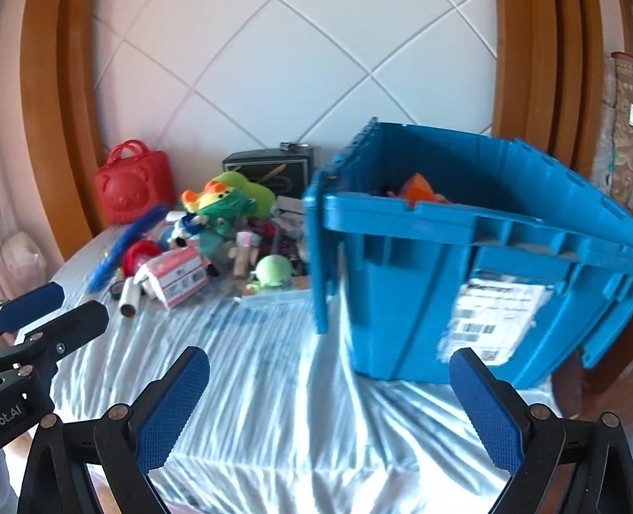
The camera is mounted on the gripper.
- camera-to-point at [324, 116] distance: 0.877 metres
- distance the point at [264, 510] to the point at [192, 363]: 0.433 metres
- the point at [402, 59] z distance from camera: 0.754 metres
